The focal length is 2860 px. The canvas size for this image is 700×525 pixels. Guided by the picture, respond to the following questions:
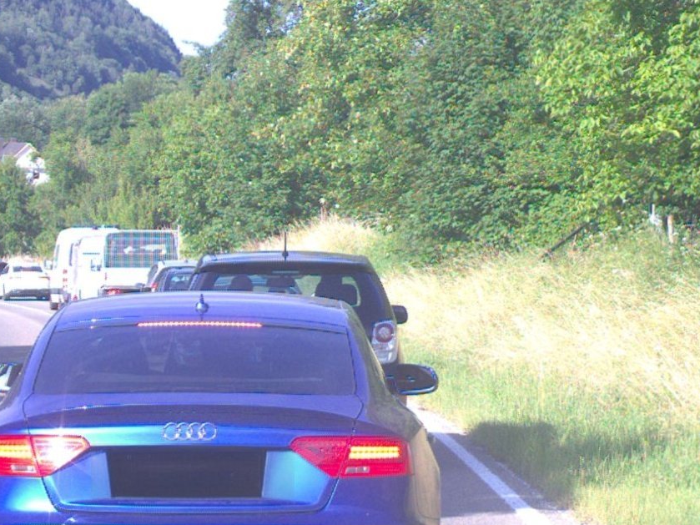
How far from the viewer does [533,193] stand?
61.0 metres

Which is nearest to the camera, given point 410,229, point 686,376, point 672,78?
point 686,376

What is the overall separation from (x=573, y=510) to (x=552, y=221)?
42.7 metres

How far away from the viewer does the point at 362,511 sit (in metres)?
9.87

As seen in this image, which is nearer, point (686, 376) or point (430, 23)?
point (686, 376)

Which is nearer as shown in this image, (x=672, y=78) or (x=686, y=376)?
(x=686, y=376)

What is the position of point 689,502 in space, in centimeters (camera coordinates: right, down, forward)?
(201, 141, 1691)

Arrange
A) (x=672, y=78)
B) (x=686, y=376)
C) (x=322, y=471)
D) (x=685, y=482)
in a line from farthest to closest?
(x=672, y=78) > (x=686, y=376) > (x=685, y=482) > (x=322, y=471)

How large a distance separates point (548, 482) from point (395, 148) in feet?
159

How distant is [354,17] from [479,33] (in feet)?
22.5

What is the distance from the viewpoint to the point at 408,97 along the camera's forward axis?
67.3 m

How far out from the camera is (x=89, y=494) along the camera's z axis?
9844mm

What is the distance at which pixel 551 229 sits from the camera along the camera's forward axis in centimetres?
6036

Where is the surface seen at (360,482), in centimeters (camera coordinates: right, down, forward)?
(3, 75, 988)

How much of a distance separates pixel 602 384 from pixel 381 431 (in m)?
18.1

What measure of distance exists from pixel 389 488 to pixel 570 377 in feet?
64.1

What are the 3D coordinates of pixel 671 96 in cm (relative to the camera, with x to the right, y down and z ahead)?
(433, -222, 3859)

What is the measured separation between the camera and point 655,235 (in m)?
45.9

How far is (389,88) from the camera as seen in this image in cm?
6692

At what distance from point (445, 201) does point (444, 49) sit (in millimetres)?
3532

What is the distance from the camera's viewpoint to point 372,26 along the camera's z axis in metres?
67.9

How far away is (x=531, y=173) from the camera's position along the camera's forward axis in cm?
5117

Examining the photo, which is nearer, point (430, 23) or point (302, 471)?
point (302, 471)
